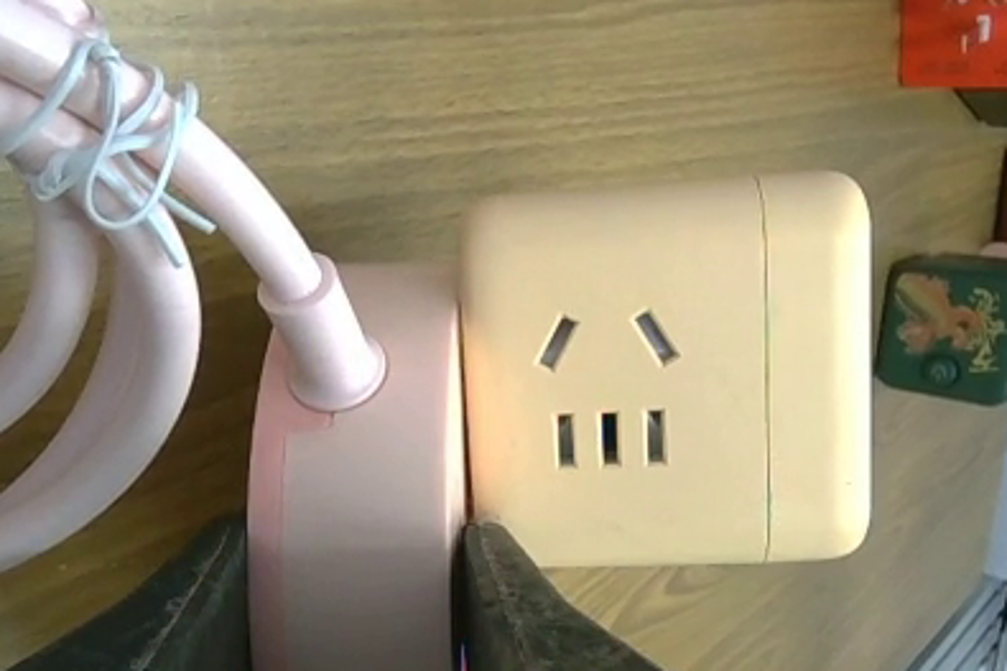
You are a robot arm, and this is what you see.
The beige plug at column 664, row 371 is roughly 0.058 meters across.
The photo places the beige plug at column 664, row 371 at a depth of 0.142 meters.
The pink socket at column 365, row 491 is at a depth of 0.136 meters.
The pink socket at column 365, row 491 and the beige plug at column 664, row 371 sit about 0.046 meters from each other.
